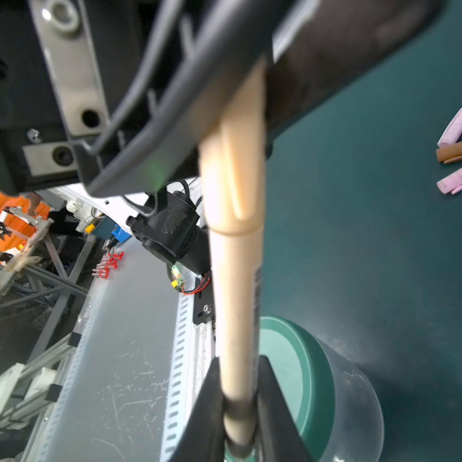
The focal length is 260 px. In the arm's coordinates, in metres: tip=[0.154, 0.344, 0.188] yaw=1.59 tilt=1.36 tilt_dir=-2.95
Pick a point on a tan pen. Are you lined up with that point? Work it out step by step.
Tan pen: at (238, 281)
Spot straight below the gripper: (326, 416)
Error right in the image ≈ 0.032 m, after correcting for the viewing angle (in raw pixels, the point is left of the landing spot)
Error up in the image ≈ -0.001 m
Image right, in the arm's axes = (cos(yaw), sin(yaw)) = (cos(1.59), sin(1.59)) = (-0.019, 1.000)
Image up, in the arm's axes = (-sin(yaw), cos(yaw)) = (-1.000, -0.019)
Move = error right × image right + error up × image up = 0.032 × (-0.019, 1.000) + (-0.001) × (-1.000, -0.019) = (0.000, 0.032) m
Target = tip + move = (0.154, 0.344) + (0.000, 0.032) = (0.154, 0.376) m
Distance to move = √(0.000² + 0.032²) = 0.032 m
Lined up (within 0.02 m)? 0.032 ≥ 0.02, so no
